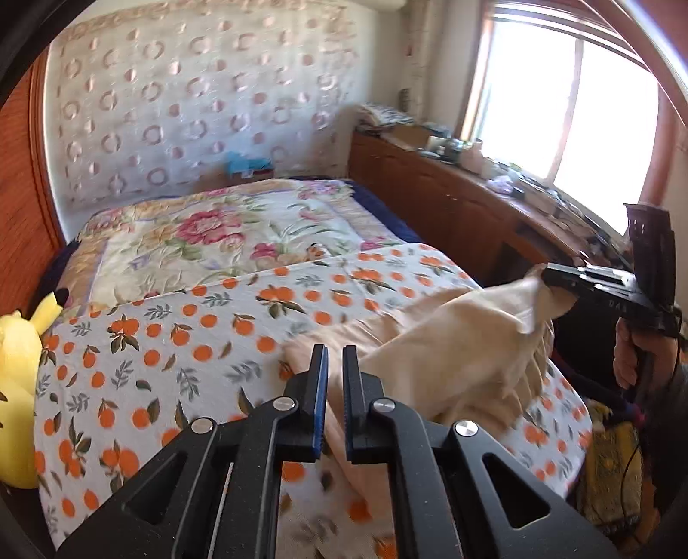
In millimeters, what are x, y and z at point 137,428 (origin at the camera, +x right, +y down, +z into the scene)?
(-173, 120, 157)

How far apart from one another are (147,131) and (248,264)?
4.619 ft

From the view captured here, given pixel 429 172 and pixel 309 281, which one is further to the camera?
pixel 429 172

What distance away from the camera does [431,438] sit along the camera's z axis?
65 mm

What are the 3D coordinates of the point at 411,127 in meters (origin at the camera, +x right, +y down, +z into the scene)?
(0.505, -1.102, 1.520)

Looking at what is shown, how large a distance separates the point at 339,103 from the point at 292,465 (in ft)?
7.093

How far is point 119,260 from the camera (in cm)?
64.8

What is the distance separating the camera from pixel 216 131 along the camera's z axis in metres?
1.436

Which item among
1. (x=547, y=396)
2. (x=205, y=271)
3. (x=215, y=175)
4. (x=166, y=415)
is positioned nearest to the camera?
(x=166, y=415)

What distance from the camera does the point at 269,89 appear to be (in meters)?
1.402

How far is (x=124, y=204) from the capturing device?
4.438 ft

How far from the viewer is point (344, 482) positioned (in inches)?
6.69

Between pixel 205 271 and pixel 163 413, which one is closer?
pixel 163 413

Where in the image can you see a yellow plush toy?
(19, 357)

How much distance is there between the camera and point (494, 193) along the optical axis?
3.744 ft

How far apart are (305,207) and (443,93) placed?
59.05 inches

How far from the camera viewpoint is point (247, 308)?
0.943ft

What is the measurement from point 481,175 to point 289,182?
3.800 ft
